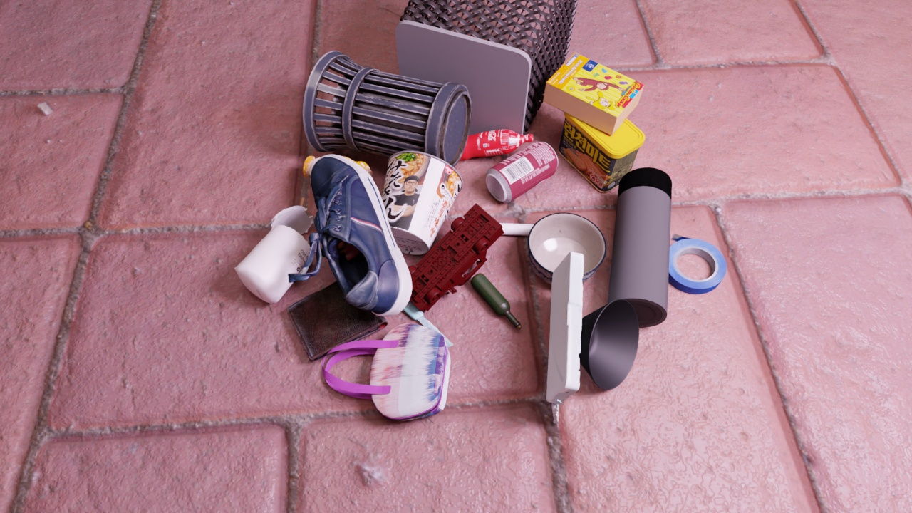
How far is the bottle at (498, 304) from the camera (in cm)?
95.9
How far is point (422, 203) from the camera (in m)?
0.942
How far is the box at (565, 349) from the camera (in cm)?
86.8
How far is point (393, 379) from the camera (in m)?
0.851
